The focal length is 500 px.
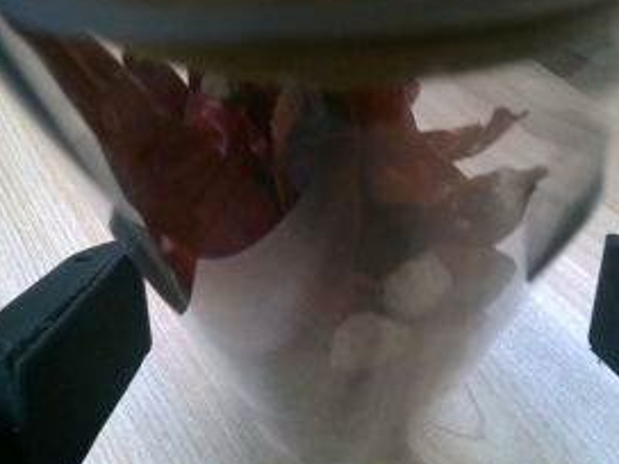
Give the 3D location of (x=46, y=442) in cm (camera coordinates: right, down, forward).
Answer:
(-3.3, 2.6, 6.3)

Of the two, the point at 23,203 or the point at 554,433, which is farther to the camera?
the point at 23,203

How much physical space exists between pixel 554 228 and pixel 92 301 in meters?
0.160

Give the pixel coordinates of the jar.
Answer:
[342,255]

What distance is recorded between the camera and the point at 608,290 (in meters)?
0.086

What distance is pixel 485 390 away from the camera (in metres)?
0.150

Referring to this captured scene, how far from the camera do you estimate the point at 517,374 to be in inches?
5.99

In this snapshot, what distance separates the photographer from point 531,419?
0.145m

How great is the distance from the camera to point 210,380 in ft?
0.517

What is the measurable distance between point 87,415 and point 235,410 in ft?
0.280

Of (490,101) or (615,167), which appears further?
(490,101)

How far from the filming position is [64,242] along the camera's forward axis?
0.617 feet

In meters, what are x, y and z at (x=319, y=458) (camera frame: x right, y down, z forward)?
(0.003, 0.065, 0.143)

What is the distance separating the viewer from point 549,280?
0.549 feet

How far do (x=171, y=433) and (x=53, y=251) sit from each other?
8.4cm

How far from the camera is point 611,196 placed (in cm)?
18.3

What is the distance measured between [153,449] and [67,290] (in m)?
0.094
